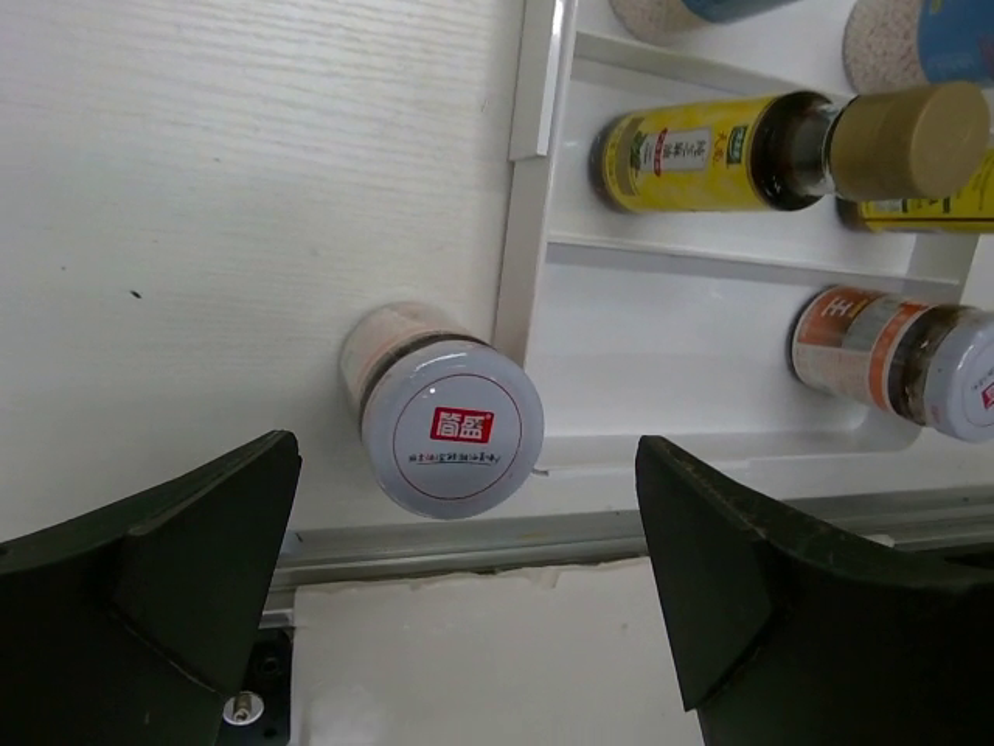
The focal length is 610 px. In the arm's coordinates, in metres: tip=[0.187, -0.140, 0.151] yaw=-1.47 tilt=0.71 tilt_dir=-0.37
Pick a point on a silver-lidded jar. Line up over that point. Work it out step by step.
Silver-lidded jar: pixel (451, 428)
Spot straight below the gripper: (415, 396)
Offset right in the image ≈ 0.011 m
Offset up in the image ≈ -0.012 m
Image right, in the arm's axes = (cos(yaw), sin(yaw)) = (cos(-1.47), sin(-1.47)) = (0.101, -0.995)
Image up, in the arm's axes = (-sin(yaw), cos(yaw)) = (0.995, 0.101)
Move = offset right × image right + offset up × image up = 0.011 × (0.101, -0.995) + (-0.012) × (0.995, 0.101) = (-0.011, -0.012) m
New position = tip + move = (0.187, -0.140) + (-0.011, -0.012) = (0.176, -0.152) m
Distance to move = √((-0.011)² + (-0.012)²) = 0.016 m
Lined up to begin with (within 0.02 m)? 0.016 < 0.02, so yes
